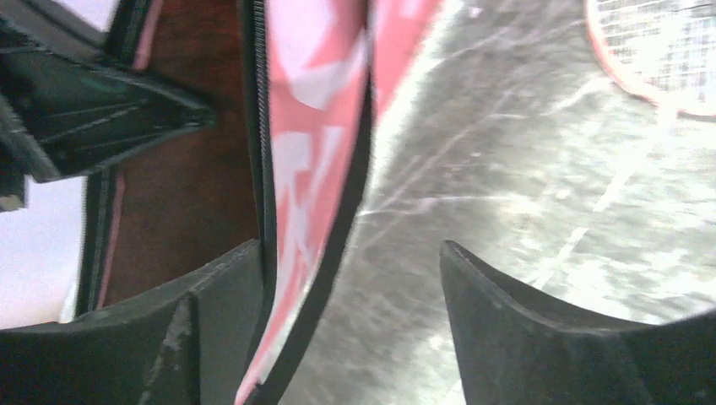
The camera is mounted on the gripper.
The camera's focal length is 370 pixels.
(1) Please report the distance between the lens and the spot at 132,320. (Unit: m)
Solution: 0.070 metres
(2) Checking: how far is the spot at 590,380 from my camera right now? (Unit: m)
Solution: 0.054 metres
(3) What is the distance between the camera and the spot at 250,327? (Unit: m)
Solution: 0.129 metres
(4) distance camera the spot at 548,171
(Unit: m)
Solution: 0.287 metres
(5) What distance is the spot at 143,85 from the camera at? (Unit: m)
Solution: 0.168 metres
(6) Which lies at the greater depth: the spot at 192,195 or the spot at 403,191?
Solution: the spot at 403,191
